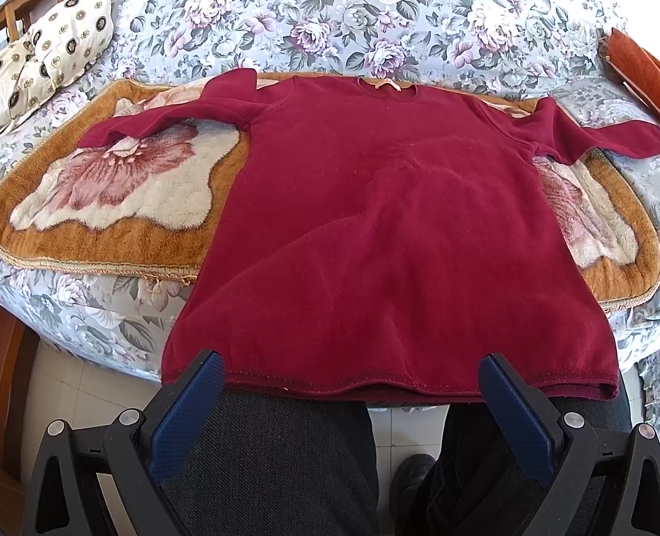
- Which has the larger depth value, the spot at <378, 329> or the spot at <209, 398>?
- the spot at <378, 329>
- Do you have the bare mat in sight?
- nope
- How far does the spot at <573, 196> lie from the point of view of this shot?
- 30.3 cm
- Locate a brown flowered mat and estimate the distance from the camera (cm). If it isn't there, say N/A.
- <123, 207>, 28.5 cm
